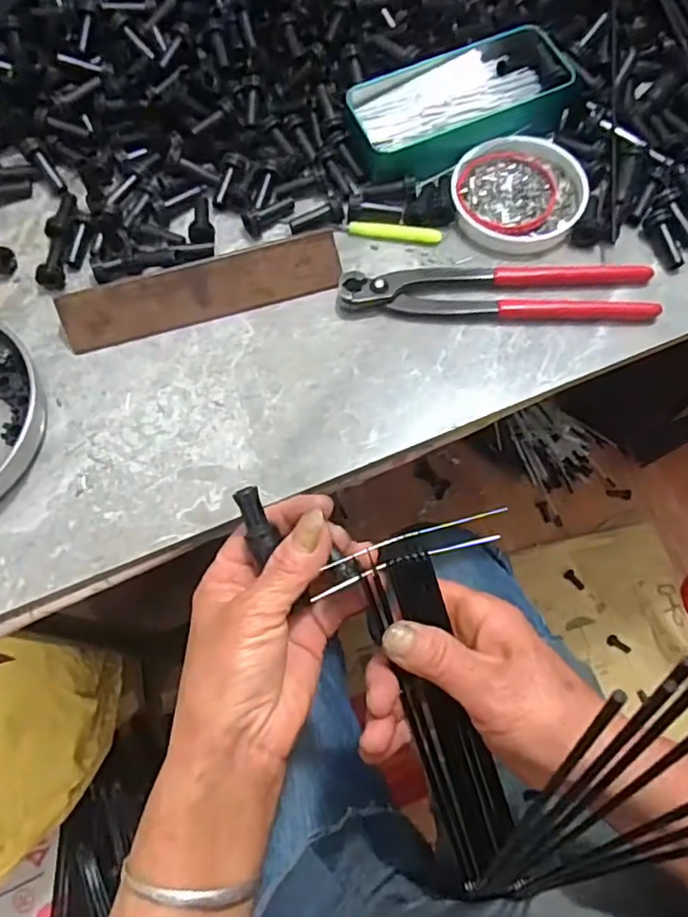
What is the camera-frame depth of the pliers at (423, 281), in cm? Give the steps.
Edges: (337, 301), (659, 303)
Real size across the view ≈ 20.4 cm
Size in pixels = √((659 - 337)² + (303 - 301)²) = 322 px
Focal length ≈ 610 px
Depth = focal length · real size / size in pixels = 610 · 20.4 / 322 = 38.6 cm
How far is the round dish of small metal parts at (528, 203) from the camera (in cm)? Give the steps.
Edges: (450, 193), (589, 193)
Real size across the view ≈ 9.5 cm
Size in pixels = 589 - 450 = 139 px
Depth = focal length · real size / size in pixels = 610 · 9.5 / 139 = 41.7 cm
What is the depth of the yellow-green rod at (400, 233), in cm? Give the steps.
Edges: (345, 227), (442, 238)
Real size across the view ≈ 6.6 cm
Size in pixels = √((442 - 345)² + (238 - 227)²) = 98 px
Depth = focal length · real size / size in pixels = 610 · 6.6 / 98 = 41.1 cm
